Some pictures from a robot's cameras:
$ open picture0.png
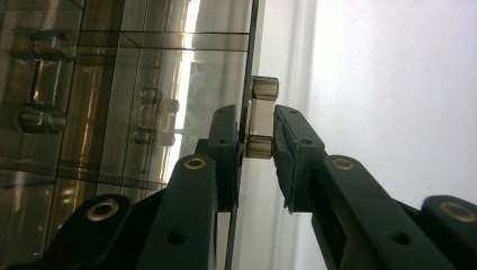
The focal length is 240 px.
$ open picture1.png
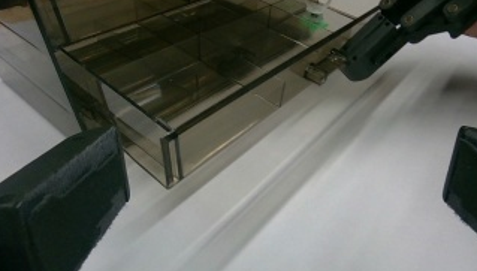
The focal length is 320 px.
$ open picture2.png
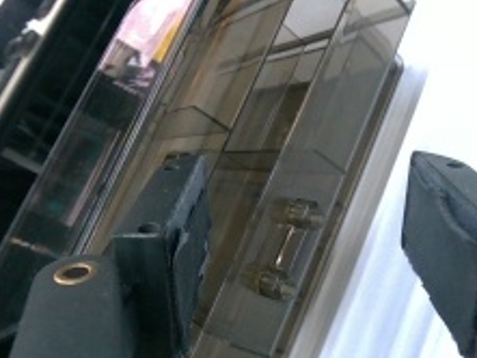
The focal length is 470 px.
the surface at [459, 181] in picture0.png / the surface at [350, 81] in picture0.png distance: 3in
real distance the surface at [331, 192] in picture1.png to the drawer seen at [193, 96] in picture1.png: 4in
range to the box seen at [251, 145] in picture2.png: 7in
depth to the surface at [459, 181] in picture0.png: 5in
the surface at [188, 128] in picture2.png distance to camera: 7in
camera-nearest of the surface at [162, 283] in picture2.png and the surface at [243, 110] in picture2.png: The surface at [162, 283] in picture2.png
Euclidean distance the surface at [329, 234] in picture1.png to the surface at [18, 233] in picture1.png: 5in
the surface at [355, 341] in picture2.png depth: 7in
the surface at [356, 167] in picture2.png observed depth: 9in
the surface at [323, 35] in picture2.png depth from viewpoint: 8in
